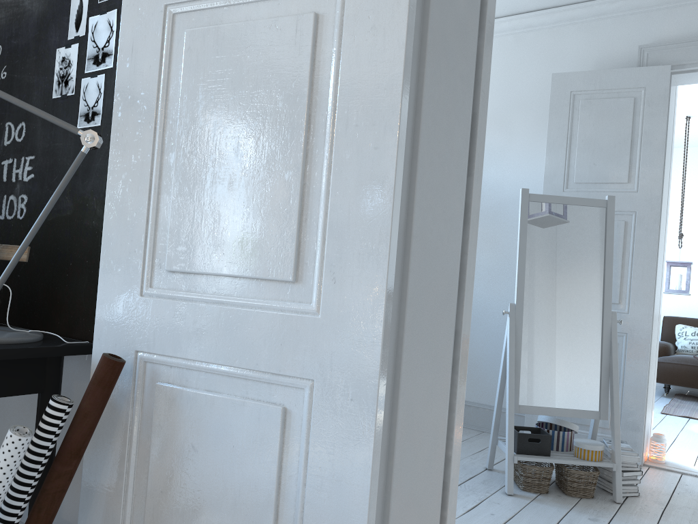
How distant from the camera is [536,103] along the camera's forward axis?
404 centimetres

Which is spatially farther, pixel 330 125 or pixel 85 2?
pixel 85 2

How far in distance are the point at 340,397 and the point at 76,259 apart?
0.90m

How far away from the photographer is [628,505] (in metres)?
2.83

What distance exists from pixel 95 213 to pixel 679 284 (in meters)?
5.76

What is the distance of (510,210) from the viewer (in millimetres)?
4104

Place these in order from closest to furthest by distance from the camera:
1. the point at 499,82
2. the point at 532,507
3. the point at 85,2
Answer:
the point at 85,2
the point at 532,507
the point at 499,82

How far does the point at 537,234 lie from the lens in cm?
310

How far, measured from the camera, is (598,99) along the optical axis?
368cm

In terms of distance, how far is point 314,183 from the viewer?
1090 millimetres

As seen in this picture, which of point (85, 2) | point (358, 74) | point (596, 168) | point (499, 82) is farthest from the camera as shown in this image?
point (499, 82)

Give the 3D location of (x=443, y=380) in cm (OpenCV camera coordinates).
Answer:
(19, 22, 122)

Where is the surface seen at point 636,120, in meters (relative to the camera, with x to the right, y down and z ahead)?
(1.71, -0.91, 3.59)

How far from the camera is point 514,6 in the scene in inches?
155

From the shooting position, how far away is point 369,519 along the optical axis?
1.01 m

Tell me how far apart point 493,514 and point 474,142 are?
1.88 metres

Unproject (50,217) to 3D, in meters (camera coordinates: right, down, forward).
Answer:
(-0.81, -0.15, 1.64)

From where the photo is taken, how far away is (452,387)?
1301mm

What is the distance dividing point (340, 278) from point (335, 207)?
0.41 feet

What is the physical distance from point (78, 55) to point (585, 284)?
251 centimetres

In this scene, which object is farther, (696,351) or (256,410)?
(696,351)

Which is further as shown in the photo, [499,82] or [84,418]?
[499,82]

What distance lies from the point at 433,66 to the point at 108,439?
994 mm
